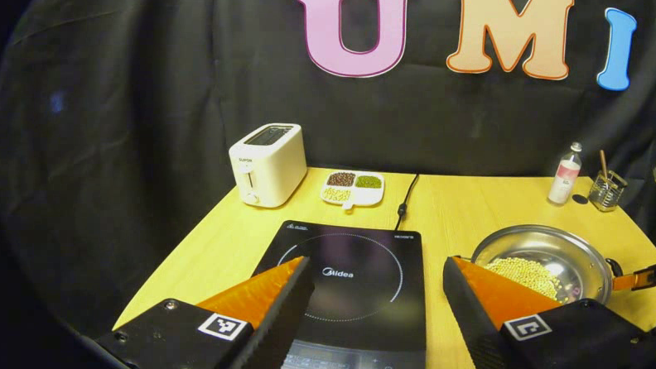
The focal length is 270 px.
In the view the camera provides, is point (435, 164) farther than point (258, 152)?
Yes

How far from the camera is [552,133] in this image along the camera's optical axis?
503mm

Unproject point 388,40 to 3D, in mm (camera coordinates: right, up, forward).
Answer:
(129, 378, 514)

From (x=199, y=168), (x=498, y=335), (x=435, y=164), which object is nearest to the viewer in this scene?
(x=498, y=335)

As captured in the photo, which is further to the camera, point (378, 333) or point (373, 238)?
point (373, 238)

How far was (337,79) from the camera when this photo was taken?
0.623 meters

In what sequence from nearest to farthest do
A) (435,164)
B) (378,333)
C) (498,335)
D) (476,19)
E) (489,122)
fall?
(498,335) < (378,333) < (476,19) < (489,122) < (435,164)

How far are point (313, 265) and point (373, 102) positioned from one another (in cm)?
46.4

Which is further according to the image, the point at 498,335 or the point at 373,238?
the point at 373,238

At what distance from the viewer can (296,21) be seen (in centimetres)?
55.6

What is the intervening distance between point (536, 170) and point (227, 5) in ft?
3.540

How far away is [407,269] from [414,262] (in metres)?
0.020

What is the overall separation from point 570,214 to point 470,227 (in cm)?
29.5

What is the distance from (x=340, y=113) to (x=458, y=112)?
31.0cm

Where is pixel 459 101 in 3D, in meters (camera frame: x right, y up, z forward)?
(0.315, 0.226, 0.553)

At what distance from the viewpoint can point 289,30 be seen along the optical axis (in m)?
0.577

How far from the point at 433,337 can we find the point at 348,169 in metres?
0.567

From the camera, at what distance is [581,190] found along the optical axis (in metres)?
0.507

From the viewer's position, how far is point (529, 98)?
18.80 inches

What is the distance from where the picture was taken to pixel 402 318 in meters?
0.305

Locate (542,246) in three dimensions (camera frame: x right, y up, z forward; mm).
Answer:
(369, -148, 348)

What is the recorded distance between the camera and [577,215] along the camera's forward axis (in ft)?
1.447

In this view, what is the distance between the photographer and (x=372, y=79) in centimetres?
59.4
